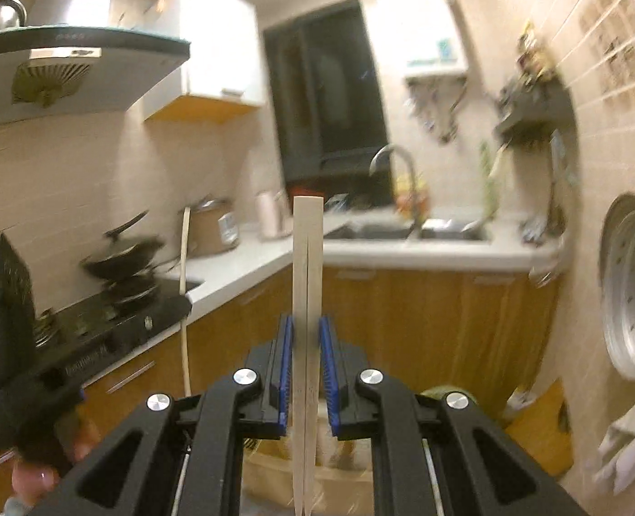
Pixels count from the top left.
How far away does pixel (154, 69) sit from the point where this was shot?
Roughly 677 mm

Which object, pixel (400, 40) or the wooden utensil holder at (336, 474), has more distance to the camera?
Pixel (400, 40)

How much distance separates the camera from pixel (345, 232)?
Roughly 1293 mm

Does pixel (242, 386) fall at a range of less than 30 mm from the camera?
No

Which one is deeper in the image, pixel (451, 421) or pixel (292, 110)?
Pixel (292, 110)

Please report the distance between the lens and pixel (209, 304).
Roughly 749 mm

What distance is there between pixel (345, 232) and the wooden utensil holder at (336, 474)?
Roughly 1148 mm

